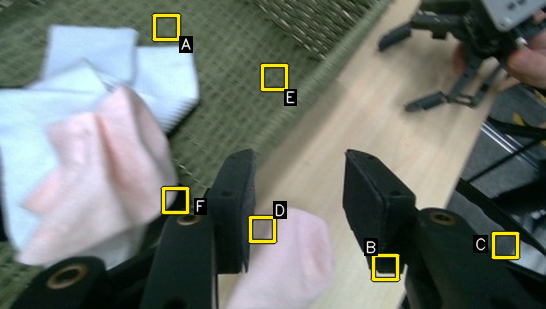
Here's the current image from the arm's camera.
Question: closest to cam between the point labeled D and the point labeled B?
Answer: point labeled B

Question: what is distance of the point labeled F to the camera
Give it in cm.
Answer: 22.6

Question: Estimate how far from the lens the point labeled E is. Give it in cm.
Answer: 29.1

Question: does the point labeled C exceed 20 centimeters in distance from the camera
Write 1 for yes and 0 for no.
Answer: 1

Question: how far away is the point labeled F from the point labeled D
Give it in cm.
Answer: 7.9

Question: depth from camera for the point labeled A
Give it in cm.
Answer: 27.8

